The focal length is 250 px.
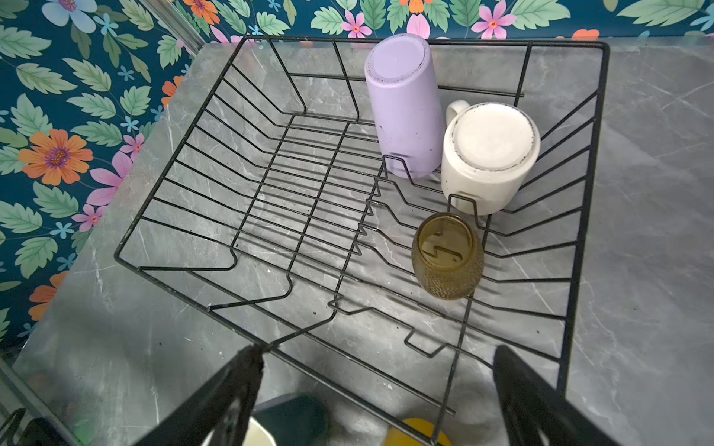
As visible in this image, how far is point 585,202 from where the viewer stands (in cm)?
18.5

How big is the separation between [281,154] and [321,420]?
362 millimetres

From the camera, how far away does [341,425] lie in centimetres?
28.0

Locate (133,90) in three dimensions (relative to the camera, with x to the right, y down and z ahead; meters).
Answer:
(-0.568, -0.276, 0.588)

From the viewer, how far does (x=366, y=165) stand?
1.244 feet

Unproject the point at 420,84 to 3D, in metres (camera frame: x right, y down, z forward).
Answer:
(0.040, -0.106, 0.217)

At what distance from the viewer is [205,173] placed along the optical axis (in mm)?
476

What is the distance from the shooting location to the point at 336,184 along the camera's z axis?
36.8 cm

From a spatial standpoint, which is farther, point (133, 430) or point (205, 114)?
point (205, 114)

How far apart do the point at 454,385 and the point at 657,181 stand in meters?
0.305

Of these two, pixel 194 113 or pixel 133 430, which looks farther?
pixel 194 113

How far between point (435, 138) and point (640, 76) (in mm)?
289

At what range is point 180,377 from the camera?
0.351 m

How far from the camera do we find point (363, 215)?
0.334m

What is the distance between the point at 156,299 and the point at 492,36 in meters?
0.689

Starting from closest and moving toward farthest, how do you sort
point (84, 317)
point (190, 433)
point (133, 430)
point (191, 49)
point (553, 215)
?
point (190, 433) → point (553, 215) → point (133, 430) → point (84, 317) → point (191, 49)

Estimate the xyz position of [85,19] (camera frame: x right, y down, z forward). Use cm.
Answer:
(-57.9, -36.4, 50.0)

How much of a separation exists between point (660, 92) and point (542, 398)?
1.410 ft

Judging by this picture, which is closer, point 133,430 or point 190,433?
point 190,433

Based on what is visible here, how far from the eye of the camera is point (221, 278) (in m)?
0.388

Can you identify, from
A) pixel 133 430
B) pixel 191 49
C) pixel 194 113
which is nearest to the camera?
pixel 133 430

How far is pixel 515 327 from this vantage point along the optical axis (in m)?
0.266

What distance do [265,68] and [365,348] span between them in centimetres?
54.5
